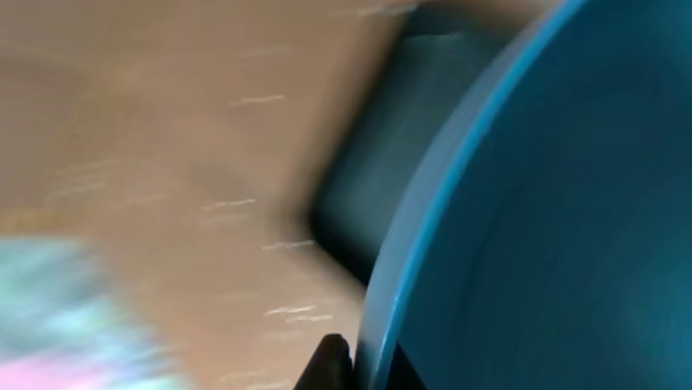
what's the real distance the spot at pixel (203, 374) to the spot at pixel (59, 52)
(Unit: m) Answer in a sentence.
Measured in 3D, the distance from the spot at pixel (203, 374) to the spot at pixel (59, 52) is 0.368m.

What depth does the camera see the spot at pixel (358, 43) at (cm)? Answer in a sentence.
Relative to the camera, the spot at pixel (358, 43) sits at a depth of 36.1cm.

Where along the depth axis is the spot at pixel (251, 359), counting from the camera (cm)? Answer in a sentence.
The spot at pixel (251, 359) lies at roughly 40.5cm from the camera.

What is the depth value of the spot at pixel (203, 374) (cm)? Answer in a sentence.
The distance between the lens and the spot at pixel (203, 374) is 43.5cm.

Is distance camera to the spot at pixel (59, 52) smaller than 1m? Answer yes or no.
yes

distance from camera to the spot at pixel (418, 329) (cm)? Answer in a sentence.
In this image, the depth of the spot at pixel (418, 329) is roughly 10.3cm.

